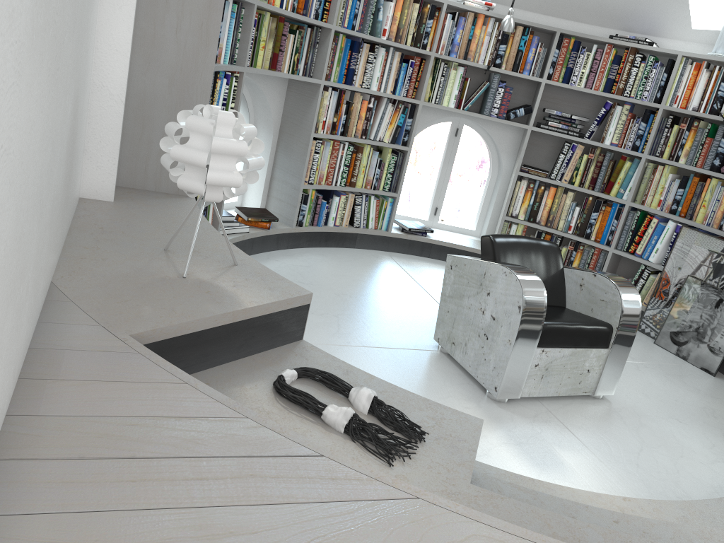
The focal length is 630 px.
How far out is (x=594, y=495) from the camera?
88.8 inches

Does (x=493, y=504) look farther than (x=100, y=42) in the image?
No

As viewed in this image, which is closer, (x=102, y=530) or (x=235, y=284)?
(x=102, y=530)

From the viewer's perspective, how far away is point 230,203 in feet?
15.9

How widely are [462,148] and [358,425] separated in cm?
3124

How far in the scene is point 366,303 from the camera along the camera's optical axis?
408 centimetres

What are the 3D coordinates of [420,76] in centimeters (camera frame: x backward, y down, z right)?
(-501, -141, 47)

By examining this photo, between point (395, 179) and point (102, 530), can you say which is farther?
point (395, 179)

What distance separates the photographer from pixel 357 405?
5.84ft

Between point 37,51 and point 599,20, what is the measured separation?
4.98 meters

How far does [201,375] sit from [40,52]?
3.24ft

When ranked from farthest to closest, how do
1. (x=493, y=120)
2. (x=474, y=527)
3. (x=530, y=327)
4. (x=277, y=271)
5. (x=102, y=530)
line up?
(x=493, y=120) → (x=277, y=271) → (x=530, y=327) → (x=474, y=527) → (x=102, y=530)

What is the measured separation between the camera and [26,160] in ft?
3.45

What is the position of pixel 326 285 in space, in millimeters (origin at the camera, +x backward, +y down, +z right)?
(-4233, 220, -241)

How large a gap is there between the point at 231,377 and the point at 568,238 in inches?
170

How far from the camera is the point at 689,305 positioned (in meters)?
4.45

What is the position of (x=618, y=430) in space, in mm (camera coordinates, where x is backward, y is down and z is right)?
(-3161, 899, 1293)

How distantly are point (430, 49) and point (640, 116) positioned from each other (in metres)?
1.80

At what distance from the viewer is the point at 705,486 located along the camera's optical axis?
2833mm

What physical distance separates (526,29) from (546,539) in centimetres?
454

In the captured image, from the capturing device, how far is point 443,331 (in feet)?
11.7

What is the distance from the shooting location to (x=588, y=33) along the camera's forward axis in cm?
518

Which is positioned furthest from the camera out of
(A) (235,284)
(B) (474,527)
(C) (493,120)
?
(C) (493,120)
